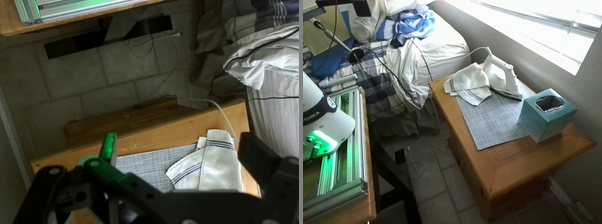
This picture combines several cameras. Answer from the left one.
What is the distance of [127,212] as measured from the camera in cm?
9.5

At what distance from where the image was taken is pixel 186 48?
4.441 ft

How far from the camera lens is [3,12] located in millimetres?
460

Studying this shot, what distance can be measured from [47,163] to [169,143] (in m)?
0.351

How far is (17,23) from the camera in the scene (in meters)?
0.469

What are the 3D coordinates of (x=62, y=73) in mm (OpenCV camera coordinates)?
(-471, -209, 1203)

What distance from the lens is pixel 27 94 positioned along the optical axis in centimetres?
117.4

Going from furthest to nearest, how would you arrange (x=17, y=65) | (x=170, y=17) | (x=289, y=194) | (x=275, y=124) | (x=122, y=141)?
(x=170, y=17) > (x=17, y=65) > (x=275, y=124) > (x=122, y=141) > (x=289, y=194)

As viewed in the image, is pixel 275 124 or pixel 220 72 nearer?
pixel 275 124

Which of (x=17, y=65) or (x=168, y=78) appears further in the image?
(x=168, y=78)

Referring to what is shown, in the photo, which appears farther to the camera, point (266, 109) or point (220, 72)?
point (220, 72)

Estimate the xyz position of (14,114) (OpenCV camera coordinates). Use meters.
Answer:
(-0.714, 0.012, 1.168)

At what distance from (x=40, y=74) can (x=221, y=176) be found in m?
1.001

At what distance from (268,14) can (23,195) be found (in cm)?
127.9

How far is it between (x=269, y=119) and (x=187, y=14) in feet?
2.396

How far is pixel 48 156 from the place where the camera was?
2.040ft

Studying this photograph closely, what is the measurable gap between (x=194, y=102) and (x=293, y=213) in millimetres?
1356

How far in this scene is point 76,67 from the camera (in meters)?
1.217

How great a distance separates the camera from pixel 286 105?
89.7 cm

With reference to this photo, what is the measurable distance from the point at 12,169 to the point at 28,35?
2.194 ft

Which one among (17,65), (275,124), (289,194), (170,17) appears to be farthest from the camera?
(170,17)

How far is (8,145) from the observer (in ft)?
3.477

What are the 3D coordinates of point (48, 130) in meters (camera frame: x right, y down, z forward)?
(-0.555, 0.103, 1.221)
